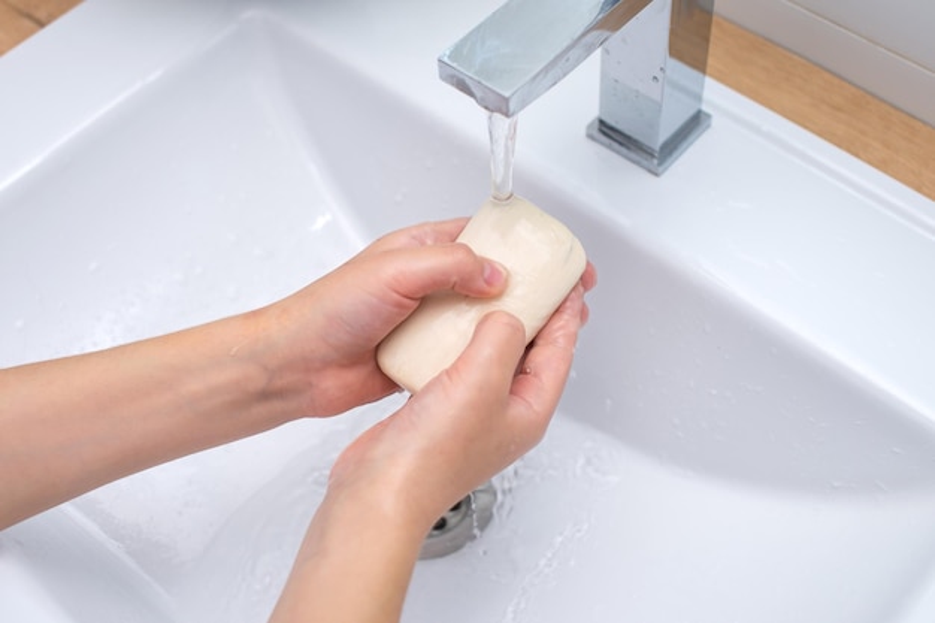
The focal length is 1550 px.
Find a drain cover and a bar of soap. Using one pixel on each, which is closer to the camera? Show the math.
Drain cover: pixel (460, 523), depth ~ 73.9 cm
Bar of soap: pixel (522, 298), depth ~ 65.3 cm
Depths: 65.3 < 73.9
Closer to the camera: bar of soap
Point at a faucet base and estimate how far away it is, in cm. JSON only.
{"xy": [647, 151], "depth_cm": 71.7}
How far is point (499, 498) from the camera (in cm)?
75.1
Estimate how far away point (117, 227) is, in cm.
78.8
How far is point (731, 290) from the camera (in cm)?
67.2
